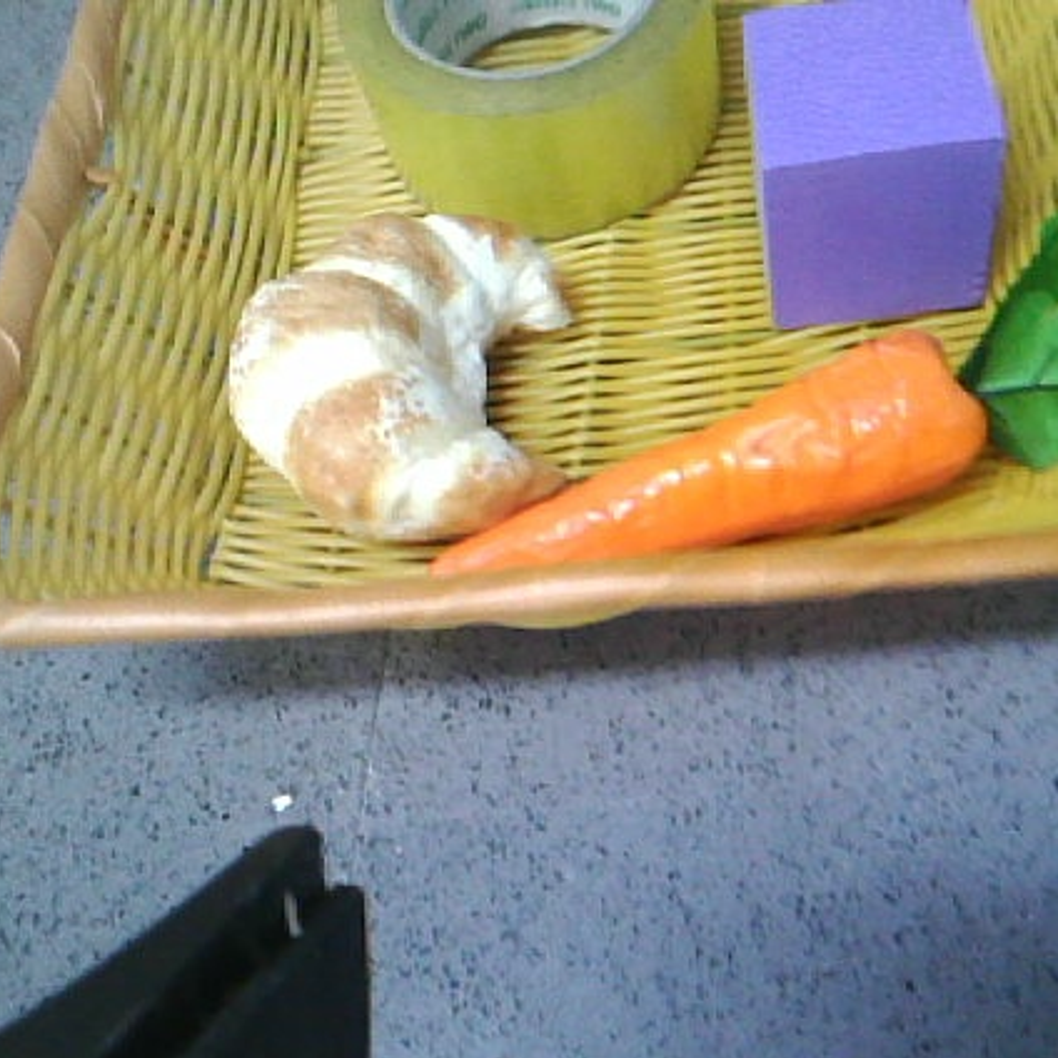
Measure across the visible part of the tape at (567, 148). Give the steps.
True size ≈ 10.1 cm
Edges: (378, 118), (717, 118)
Size in pixels = 717 - 378 = 339 px
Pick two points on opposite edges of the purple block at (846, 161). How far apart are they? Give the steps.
True size ≈ 6.0 cm
Edges: (757, 169), (1003, 147)
Size in pixels = √((1003 - 757)² + (169 - 147)²) = 247 px
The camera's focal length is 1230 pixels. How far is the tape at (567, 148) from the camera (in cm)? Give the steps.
Distance = focal length × true size / size in pixels = 1230 × 10.1 / 339 = 36.6 cm
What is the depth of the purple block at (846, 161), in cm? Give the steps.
Distance = focal length × true size / size in pixels = 1230 × 6.0 / 247 = 29.9 cm
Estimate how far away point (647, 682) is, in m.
0.323
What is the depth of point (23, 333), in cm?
30.1
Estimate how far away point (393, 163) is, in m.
0.385
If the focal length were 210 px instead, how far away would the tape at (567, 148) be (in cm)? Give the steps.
Distance = focal length × true size / size in pixels = 210 × 10.1 / 339 = 6.3 cm
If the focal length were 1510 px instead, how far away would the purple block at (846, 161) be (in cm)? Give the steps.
Distance = focal length × true size / size in pixels = 1510 × 6.0 / 247 = 36.7 cm
